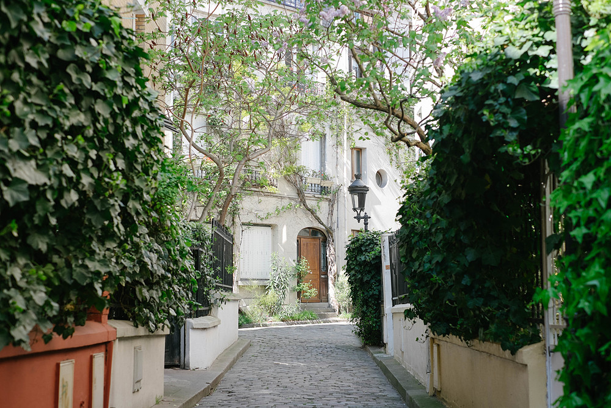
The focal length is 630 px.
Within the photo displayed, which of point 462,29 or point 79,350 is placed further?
point 462,29

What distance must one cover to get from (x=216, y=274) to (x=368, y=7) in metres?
6.20

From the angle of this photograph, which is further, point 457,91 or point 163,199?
point 163,199

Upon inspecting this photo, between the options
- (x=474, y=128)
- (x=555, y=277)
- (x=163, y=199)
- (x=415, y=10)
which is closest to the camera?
(x=555, y=277)

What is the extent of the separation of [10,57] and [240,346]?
12570 millimetres

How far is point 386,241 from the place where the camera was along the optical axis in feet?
45.3

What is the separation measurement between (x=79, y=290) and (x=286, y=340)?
13808 mm

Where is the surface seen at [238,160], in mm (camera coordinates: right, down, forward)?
(-1701, -1103, 15922)

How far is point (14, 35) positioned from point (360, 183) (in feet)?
44.5

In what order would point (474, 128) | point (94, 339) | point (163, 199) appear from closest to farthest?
1. point (474, 128)
2. point (94, 339)
3. point (163, 199)

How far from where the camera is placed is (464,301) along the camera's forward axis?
5617mm

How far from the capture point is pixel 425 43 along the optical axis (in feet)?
36.6

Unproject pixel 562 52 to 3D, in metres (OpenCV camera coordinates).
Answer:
(1.53, -0.90, 3.73)

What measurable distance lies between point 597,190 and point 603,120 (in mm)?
378

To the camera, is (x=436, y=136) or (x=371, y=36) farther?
(x=371, y=36)

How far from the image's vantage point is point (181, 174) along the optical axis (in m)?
8.17

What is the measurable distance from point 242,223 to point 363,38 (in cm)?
1519

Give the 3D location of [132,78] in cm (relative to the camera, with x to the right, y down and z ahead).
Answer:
(-119, -86, 431)

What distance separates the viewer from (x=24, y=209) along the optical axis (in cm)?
350

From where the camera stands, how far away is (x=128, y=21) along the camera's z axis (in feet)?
44.5

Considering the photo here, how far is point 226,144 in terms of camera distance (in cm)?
2045

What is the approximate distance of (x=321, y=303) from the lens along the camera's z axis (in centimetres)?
2778

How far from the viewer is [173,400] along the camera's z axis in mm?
7828
